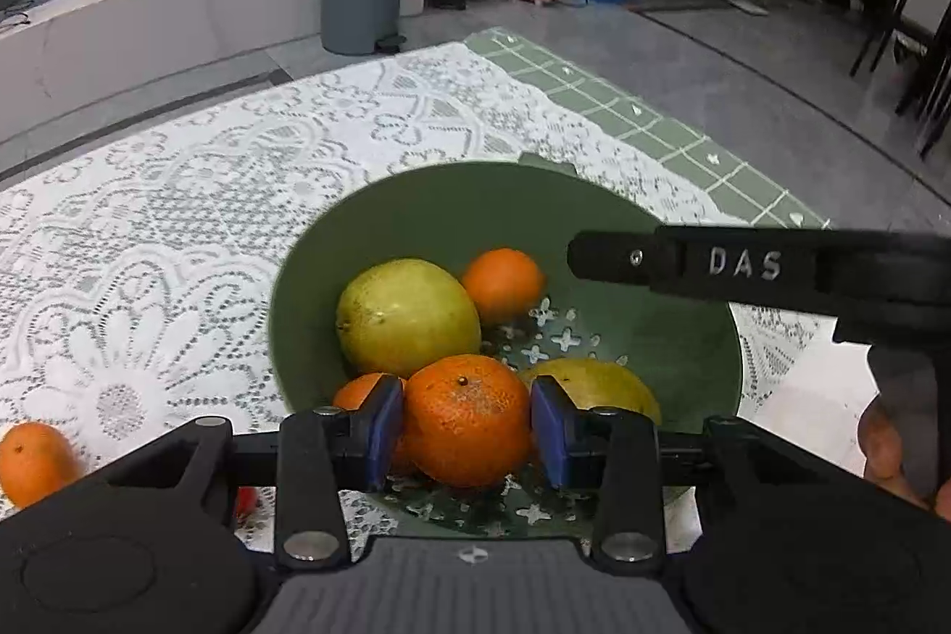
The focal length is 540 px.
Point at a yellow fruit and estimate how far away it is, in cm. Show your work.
Location: (403, 314)
Endpoints: (340, 341), (467, 294)
Size in the image = √((467 − 340)² + (341 − 294)²) = 135 px
Physical size ≈ 6.3 cm
Depth = focal length × physical size ÷ size in the image = 540 × 6.3 ÷ 135 = 25.2 cm
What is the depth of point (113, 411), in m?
0.24
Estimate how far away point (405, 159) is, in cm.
43.0
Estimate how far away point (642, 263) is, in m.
0.16
